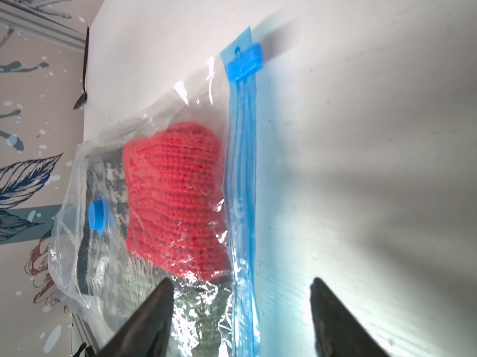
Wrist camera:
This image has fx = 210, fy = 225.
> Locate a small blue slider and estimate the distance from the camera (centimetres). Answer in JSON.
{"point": [245, 64], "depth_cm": 13}
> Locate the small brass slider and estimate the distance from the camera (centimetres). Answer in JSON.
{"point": null, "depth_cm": null}
